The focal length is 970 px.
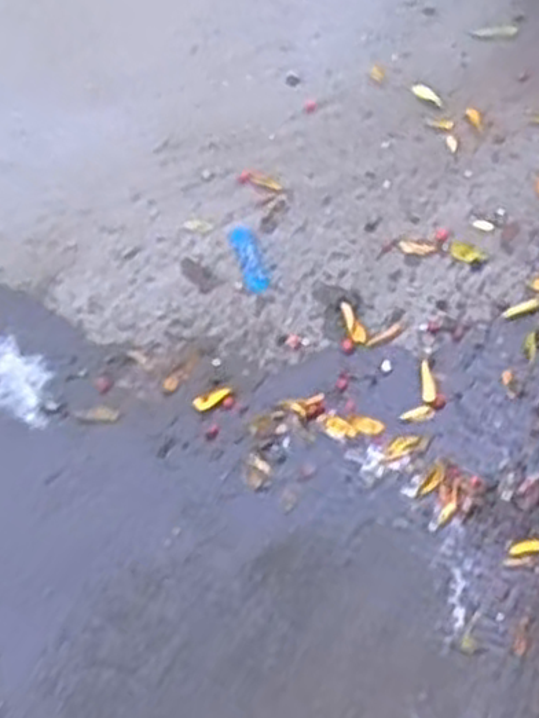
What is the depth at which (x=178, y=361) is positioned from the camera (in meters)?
1.243

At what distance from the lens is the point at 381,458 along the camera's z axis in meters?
1.185

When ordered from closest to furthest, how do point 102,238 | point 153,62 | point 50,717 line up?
point 50,717 → point 102,238 → point 153,62

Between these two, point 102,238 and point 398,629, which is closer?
point 398,629

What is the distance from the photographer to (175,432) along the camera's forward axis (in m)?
1.197

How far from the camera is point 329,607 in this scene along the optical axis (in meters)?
1.088

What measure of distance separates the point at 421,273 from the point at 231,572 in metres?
0.488

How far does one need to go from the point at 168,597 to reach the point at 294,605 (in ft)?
0.479

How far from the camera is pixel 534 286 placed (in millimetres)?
1321

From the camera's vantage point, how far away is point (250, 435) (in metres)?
1.194

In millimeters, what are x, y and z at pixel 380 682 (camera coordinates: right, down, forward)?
(123, 360, 1051)

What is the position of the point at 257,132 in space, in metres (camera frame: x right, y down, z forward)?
(-0.016, -0.322, 1.422)

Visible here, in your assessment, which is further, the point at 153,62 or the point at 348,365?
the point at 153,62

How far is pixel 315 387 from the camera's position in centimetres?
122.6

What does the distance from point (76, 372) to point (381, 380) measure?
386 millimetres

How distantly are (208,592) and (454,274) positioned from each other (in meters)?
0.549

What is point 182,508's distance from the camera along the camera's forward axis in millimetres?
1154

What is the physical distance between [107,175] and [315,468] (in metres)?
0.513

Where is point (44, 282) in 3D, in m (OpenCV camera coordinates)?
(-0.293, -0.098, 1.291)

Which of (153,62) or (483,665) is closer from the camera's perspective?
(483,665)

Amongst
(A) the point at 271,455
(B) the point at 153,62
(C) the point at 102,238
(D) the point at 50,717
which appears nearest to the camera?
(D) the point at 50,717

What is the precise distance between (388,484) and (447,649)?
0.683 feet

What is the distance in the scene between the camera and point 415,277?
1318 mm
